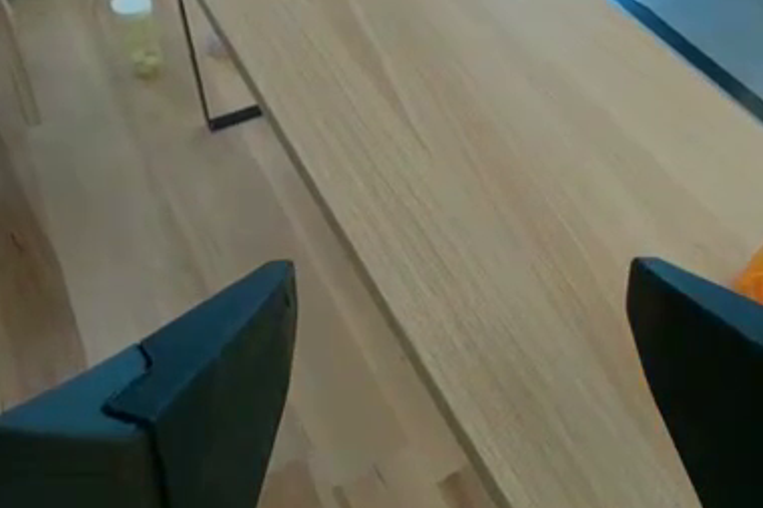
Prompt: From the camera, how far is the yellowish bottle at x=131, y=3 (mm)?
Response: 457

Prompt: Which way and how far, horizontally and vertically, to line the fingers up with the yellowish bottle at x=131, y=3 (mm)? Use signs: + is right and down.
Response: (-206, -9)

